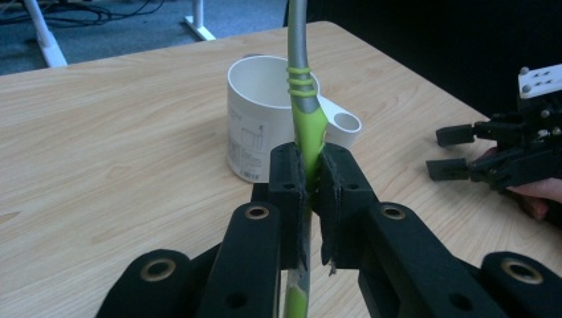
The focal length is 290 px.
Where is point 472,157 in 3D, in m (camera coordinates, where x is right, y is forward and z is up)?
(0.253, 0.378, 0.003)

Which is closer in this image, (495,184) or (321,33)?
(495,184)

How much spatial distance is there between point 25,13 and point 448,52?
2074mm

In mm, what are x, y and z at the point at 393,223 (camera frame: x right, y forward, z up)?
(27, 69, -15)

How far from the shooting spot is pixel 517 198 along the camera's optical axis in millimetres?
336

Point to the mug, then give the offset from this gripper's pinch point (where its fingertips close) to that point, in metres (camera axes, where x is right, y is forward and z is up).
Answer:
[264,119], offset (-0.022, 0.103, 0.037)

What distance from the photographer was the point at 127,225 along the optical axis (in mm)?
231

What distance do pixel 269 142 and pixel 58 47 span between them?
157.7 cm

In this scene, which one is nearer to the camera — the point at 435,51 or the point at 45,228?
the point at 45,228

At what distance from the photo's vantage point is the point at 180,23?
1.738 metres

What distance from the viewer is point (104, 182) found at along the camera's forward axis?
253mm

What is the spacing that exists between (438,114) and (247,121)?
0.338 m

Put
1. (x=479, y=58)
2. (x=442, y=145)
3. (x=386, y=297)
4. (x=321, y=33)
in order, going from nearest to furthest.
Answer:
(x=386, y=297), (x=442, y=145), (x=321, y=33), (x=479, y=58)

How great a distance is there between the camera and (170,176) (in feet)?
0.885

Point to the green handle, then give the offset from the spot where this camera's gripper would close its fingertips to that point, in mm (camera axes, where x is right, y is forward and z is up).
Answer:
(306, 130), offset (-1, -14, 17)

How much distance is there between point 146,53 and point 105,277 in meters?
0.311

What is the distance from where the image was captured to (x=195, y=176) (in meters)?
0.275

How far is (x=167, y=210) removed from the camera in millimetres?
247

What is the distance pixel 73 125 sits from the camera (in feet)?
0.953
